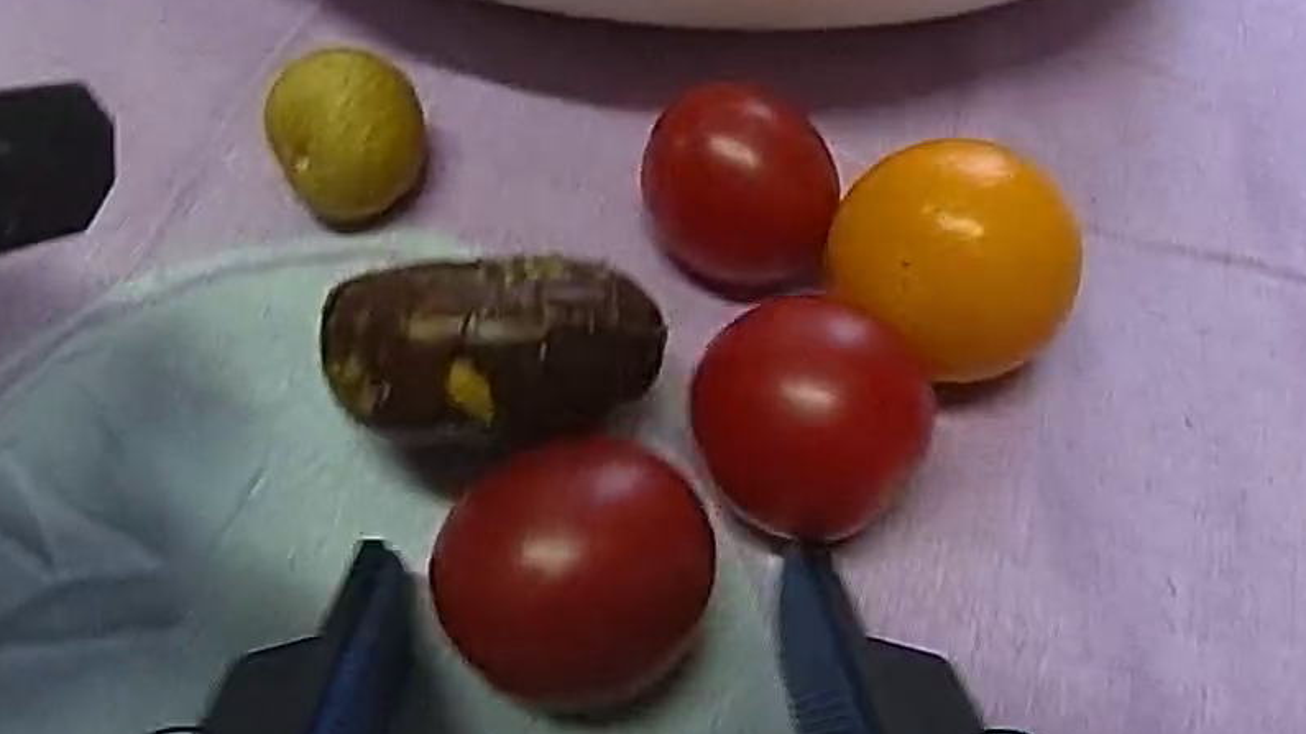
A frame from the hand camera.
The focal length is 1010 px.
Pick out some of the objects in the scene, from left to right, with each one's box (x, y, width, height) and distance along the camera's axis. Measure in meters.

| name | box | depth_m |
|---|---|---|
| green round fruit | [263, 48, 164, 180] | 0.148 |
| brown date fruit | [319, 256, 348, 189] | 0.107 |
| red cherry tomato | [429, 437, 286, 274] | 0.102 |
| red cherry tomato | [642, 84, 197, 208] | 0.140 |
| red cherry tomato | [692, 296, 244, 246] | 0.115 |
| orange cherry tomato | [826, 140, 257, 243] | 0.123 |

